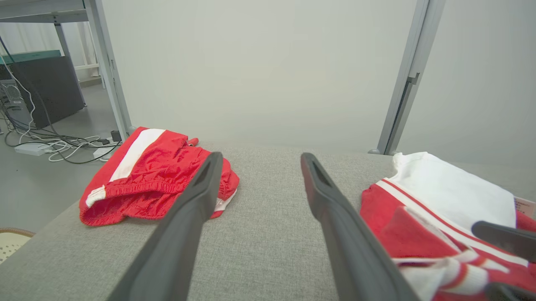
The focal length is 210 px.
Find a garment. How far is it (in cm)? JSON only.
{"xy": [142, 179], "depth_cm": 29.2}
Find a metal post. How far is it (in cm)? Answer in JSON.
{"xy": [62, 42], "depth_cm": 146.9}
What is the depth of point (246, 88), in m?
0.698
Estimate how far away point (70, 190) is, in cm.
90.5
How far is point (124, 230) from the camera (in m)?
0.244
